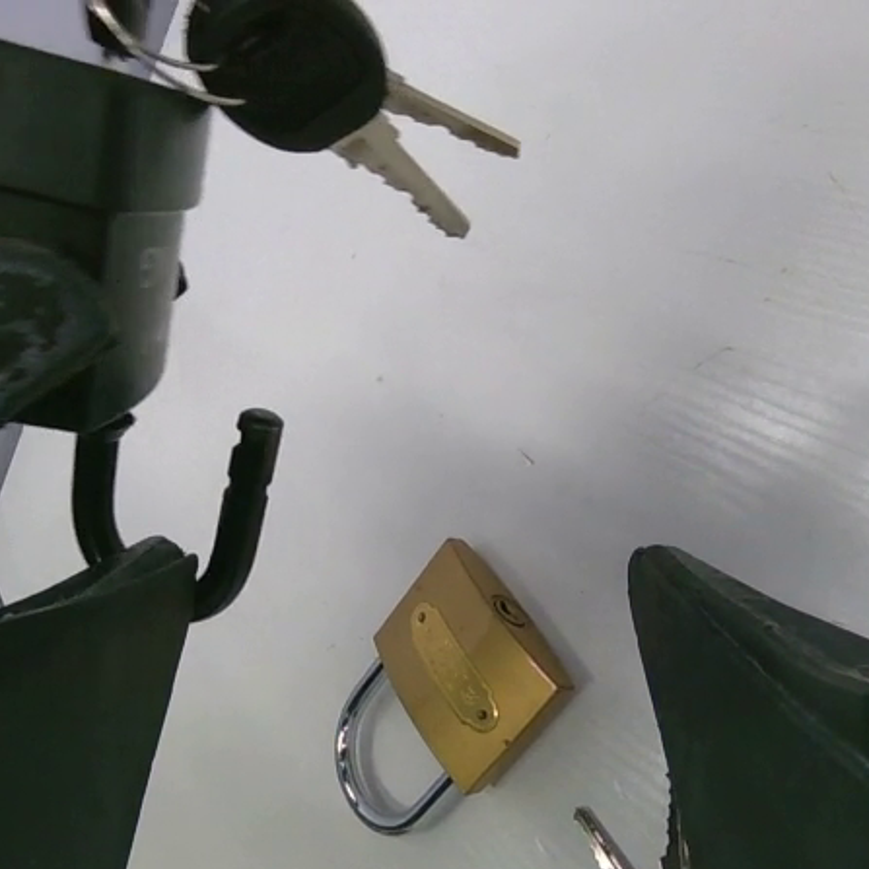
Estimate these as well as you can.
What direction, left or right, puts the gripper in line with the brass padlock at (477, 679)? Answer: Right
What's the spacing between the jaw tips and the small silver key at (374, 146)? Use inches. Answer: 2.9 in
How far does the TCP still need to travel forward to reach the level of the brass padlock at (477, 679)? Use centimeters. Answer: 2.0 cm
